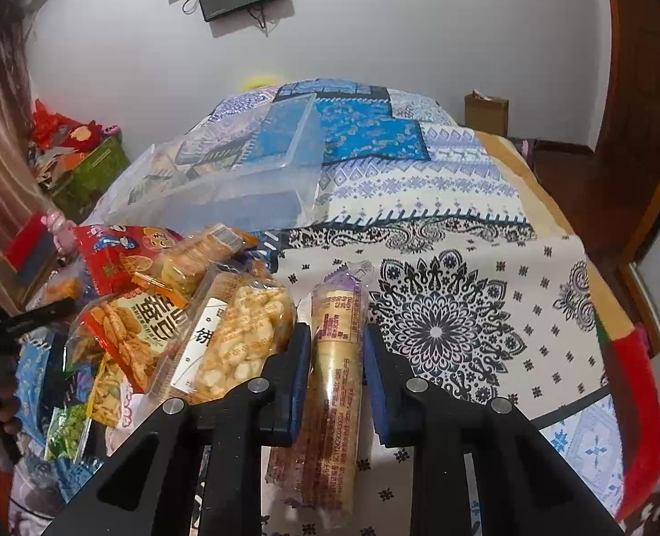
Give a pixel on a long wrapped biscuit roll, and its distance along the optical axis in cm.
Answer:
(335,372), 10.1 cm

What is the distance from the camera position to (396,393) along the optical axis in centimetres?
7.7

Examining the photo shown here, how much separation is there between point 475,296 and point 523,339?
0.133ft

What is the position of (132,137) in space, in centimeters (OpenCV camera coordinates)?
(-123.9, -80.7, 128.4)

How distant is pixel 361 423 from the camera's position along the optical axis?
12.0cm

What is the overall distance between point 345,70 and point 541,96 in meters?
1.156

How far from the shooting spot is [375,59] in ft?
3.450

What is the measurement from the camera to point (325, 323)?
0.373 ft

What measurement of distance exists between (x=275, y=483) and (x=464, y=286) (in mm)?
144

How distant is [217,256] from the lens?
0.197 meters

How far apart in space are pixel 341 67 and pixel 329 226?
4.125 ft

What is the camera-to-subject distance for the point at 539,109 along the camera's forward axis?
110.1 centimetres

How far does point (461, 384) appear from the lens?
0.122m

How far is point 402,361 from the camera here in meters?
0.092

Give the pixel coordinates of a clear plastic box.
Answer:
(251, 169)

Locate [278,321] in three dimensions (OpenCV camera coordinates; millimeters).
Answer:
(-25, 27, 136)

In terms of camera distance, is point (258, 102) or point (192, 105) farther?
point (192, 105)

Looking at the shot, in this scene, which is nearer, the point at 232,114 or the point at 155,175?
the point at 155,175

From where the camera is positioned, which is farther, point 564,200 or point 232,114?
point 564,200
